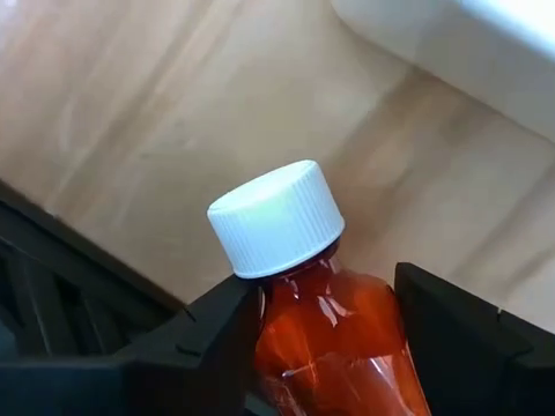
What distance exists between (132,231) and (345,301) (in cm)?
7.7

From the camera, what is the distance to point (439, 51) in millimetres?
104

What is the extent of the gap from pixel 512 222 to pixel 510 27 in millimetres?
62

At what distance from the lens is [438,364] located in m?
0.077

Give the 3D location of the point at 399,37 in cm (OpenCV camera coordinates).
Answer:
(3.4, -4.8, 10.3)

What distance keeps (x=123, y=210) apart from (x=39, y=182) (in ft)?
0.087

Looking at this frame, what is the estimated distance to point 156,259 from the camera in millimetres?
132

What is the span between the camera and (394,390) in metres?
0.087

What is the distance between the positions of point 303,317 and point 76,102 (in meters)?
0.090

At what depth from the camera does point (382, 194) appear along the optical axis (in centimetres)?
12.1

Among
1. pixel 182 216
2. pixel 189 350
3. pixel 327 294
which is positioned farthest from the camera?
pixel 182 216

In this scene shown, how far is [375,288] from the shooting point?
9.5 cm

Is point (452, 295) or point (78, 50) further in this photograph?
point (78, 50)

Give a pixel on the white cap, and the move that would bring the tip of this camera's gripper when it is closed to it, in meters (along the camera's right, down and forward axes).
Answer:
(275, 217), offset (-0.016, -0.018, -0.024)

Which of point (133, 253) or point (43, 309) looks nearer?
point (43, 309)

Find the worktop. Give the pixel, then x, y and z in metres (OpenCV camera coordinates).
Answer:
(132, 138), at (-0.044, -0.021, 0.116)

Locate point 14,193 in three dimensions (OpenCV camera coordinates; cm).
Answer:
(-8.3, -0.5, 12.2)

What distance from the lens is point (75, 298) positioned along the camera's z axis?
109 millimetres

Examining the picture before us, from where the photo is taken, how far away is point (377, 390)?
3.41 inches

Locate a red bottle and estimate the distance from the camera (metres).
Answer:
(335, 340), 0.088 metres
